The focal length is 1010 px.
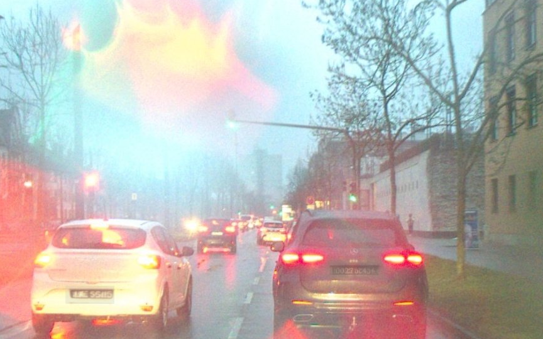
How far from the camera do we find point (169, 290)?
13.1 metres

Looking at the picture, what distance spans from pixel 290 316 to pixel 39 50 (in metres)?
26.5

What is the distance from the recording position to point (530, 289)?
19.1 m

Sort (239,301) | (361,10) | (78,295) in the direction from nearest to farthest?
(239,301)
(78,295)
(361,10)

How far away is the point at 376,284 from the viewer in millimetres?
11289

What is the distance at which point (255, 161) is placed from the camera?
37.0ft

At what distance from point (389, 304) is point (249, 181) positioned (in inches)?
80.0

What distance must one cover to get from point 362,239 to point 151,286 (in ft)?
10.3

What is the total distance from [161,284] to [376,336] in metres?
3.36

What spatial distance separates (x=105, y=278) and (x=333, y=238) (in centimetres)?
321

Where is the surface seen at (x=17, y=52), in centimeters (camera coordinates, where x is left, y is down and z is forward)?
(851, -374, 3570)

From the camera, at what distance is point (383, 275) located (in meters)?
11.2

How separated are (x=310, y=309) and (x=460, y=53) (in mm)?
12607

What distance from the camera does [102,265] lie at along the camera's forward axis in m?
13.0

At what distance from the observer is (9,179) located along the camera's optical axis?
70.2 metres

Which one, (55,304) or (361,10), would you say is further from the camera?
(361,10)

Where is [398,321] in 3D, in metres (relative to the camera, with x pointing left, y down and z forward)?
(-1.40, 1.62, 11.20)

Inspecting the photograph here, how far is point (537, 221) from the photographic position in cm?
4059

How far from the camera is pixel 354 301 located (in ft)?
36.9

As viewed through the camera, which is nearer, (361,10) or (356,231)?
(356,231)

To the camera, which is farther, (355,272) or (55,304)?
(55,304)

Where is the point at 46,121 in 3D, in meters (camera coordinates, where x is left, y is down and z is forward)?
(7.58, -1.55, 35.80)

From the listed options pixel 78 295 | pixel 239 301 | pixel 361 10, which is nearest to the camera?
pixel 239 301
